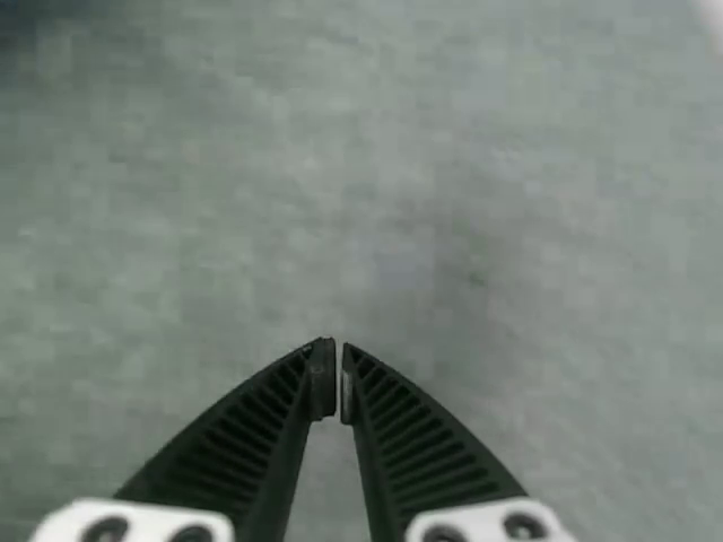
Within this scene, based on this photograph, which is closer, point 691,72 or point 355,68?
point 355,68

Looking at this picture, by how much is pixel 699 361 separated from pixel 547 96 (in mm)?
217

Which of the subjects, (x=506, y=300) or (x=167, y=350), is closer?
(x=167, y=350)

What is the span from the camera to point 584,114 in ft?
0.99

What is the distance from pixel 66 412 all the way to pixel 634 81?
0.35m

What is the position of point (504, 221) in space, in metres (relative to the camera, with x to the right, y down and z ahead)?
(0.073, -0.028, 0.285)

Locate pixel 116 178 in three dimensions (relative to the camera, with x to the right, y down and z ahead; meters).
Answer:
(-0.105, -0.038, 0.210)

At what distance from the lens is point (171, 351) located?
224 mm

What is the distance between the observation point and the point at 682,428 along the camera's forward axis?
1.163 feet

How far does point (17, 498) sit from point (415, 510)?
20.5 centimetres

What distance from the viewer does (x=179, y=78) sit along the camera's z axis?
0.22m

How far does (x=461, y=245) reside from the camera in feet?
0.91

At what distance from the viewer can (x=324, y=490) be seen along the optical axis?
0.26m

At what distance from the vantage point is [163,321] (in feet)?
0.73

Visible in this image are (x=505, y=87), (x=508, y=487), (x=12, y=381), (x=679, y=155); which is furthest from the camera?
(x=679, y=155)

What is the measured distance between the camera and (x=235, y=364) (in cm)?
23.5

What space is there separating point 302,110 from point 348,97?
24 millimetres

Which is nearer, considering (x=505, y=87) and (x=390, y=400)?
(x=390, y=400)

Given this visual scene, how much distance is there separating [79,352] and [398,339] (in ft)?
0.47

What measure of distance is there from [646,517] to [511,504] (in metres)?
0.35

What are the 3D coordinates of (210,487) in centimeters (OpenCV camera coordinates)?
(-2.6, 3.5, 8.2)

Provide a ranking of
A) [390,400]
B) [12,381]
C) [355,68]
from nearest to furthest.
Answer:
[390,400], [12,381], [355,68]

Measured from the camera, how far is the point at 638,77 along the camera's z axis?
1.035ft
